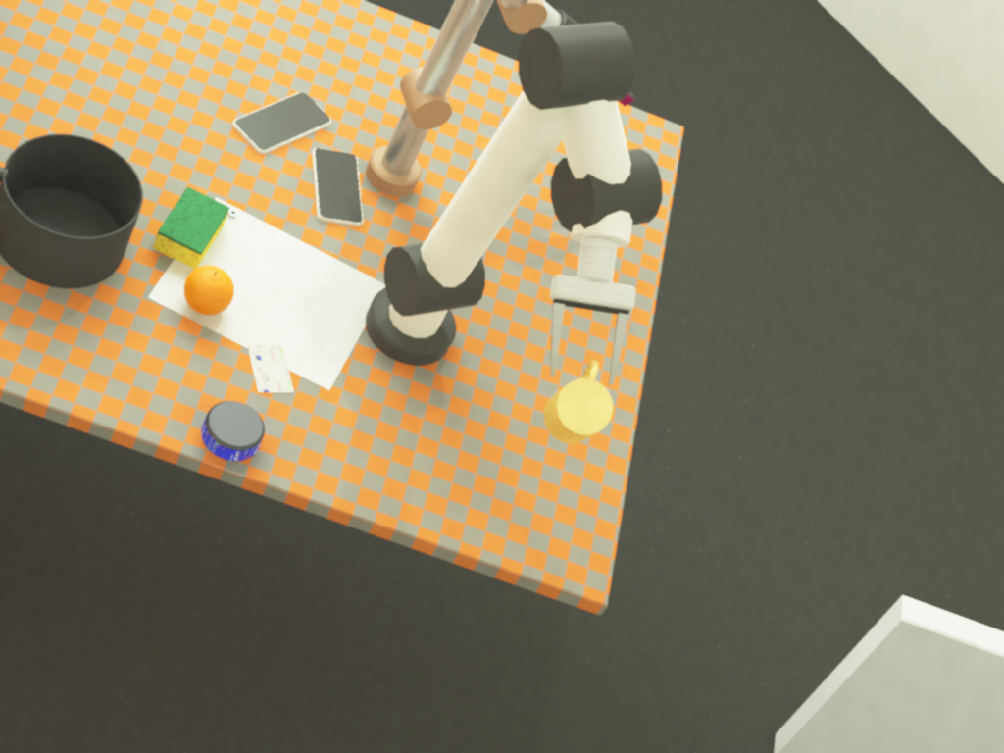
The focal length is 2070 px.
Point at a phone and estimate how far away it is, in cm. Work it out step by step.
Location: (337, 187)
Opposite edges: (314, 188), (358, 185)
Size in the image = sqrt((358 - 314)^2 + (188 - 185)^2) = 44 px
True size ≈ 7.4 cm
Depth = focal length * true size / size in the image = 2070 * 7.4 / 44 = 348.1 cm
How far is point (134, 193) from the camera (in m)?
3.02
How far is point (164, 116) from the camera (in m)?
3.27
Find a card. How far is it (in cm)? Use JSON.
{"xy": [270, 369], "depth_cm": 302.3}
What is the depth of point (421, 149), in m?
3.42
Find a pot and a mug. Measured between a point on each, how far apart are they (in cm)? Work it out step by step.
Pot: pixel (67, 205), depth ≈ 307.8 cm
Mug: pixel (578, 408), depth ≈ 271.6 cm
Offset in the image plane ≈ 80.4 cm
Depth offset = 307.8 - 271.6 = 36.2 cm
Straight-line distance = sqrt(offset in the image plane^2 + depth offset^2) = sqrt(80.4^2 + 36.2^2) = 88.2 cm
